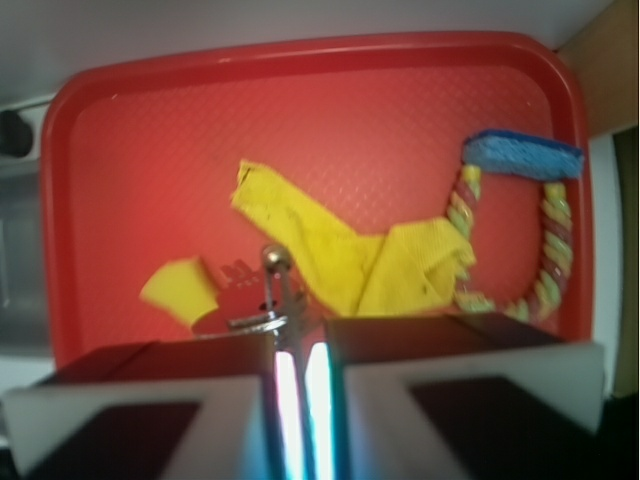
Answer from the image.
Estimate the distance from the camera to the yellow cloth near (340, 255). (in meters)
Answer:
around 0.223 m
Distance of the yellow sponge near (179, 289) from the lens (meters)?
Answer:
around 0.219 m
What is the distance between the camera and the spot at pixel (546, 181) (meters)?
Answer:
around 0.222 m
If you stretched a string from the yellow sponge near (179, 289) straight to the red tray near (131, 149), how long would it be (meters)?
Answer:
around 0.123 m
